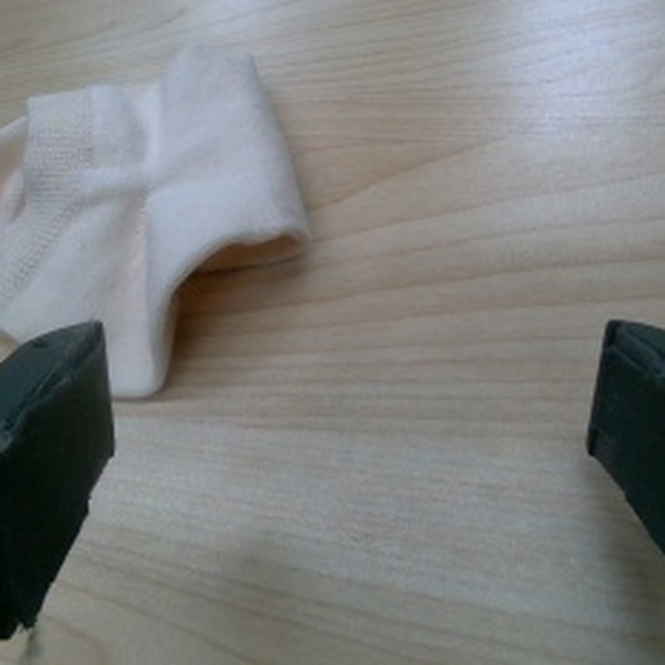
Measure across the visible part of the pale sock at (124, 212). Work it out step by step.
Physical size ≈ 9.7 cm
Edges: (3, 329), (258, 84)
Size in pixels = sqrt((258 - 3)^2 + (329 - 84)^2) = 354 px
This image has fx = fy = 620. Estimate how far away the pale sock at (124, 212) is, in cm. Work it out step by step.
Distance from the camera = focal length * physical size / size in pixels = 620 * 9.7 / 354 = 17.0 cm
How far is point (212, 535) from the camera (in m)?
0.118
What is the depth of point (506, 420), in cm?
11.6
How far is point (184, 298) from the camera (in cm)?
15.7
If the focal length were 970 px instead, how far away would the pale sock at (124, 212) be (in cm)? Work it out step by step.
Distance from the camera = focal length * physical size / size in pixels = 970 * 9.7 / 354 = 26.6 cm
